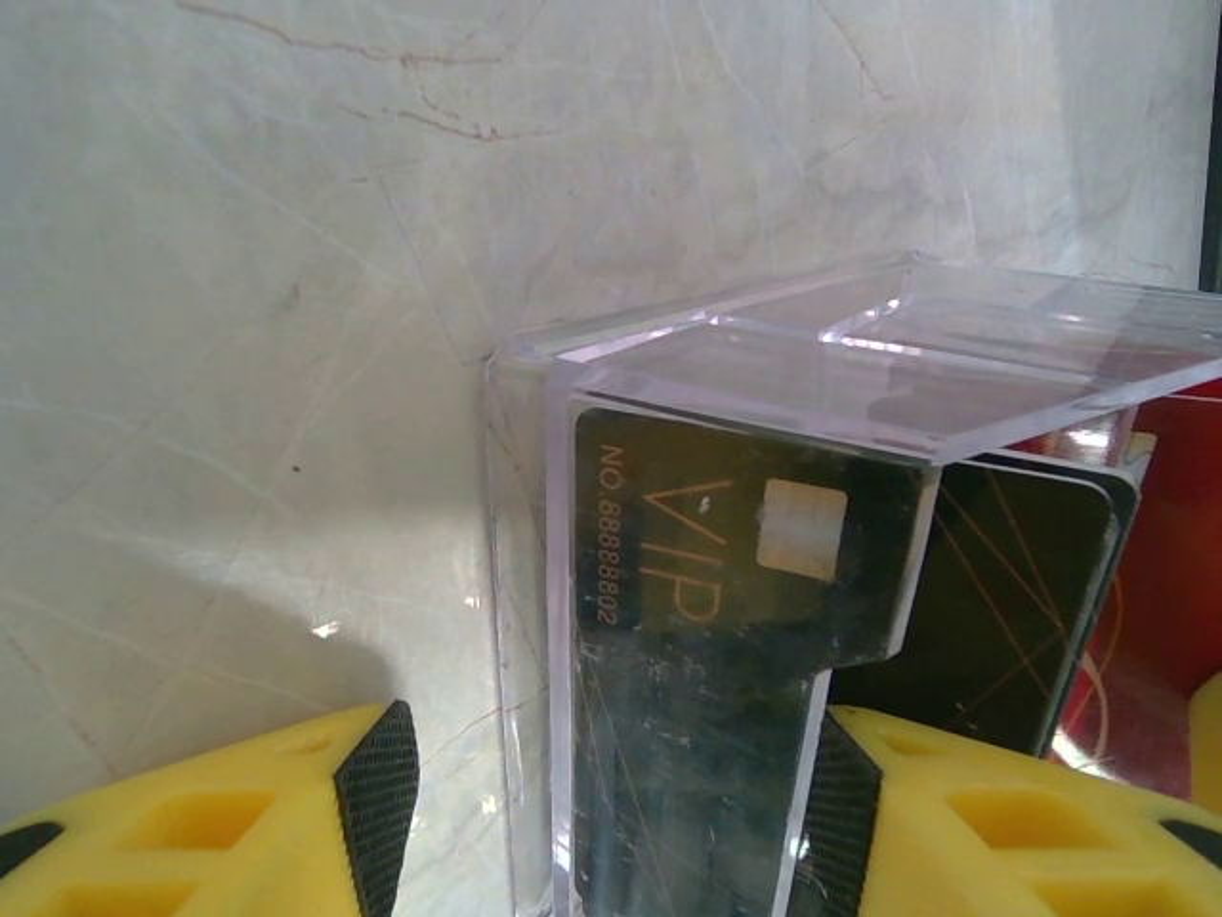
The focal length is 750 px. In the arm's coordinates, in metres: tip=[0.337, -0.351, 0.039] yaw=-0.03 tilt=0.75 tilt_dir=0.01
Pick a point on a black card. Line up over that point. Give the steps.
Black card: at (707, 633)
Where the gripper would land: (508, 666)
Error right in the image: about 0.011 m
Error up in the image: about 0.014 m
Image right, in the arm's axes = (cos(yaw), sin(yaw)) = (cos(-0.03), sin(-0.03)) = (1.000, -0.030)
Image up, in the arm's axes = (-sin(yaw), cos(yaw)) = (0.030, 1.000)
Move = error right * image right + error up * image up = 0.011 * (1.000, -0.030) + 0.014 * (0.030, 1.000) = (0.011, 0.014) m
New position = tip + move = (0.337, -0.351) + (0.011, 0.014) = (0.348, -0.337) m
Distance to move = sqrt(0.011^2 + 0.014^2) = 0.018 m
Already lined up (within 0.02 m)? 0.018 < 0.02, so yes
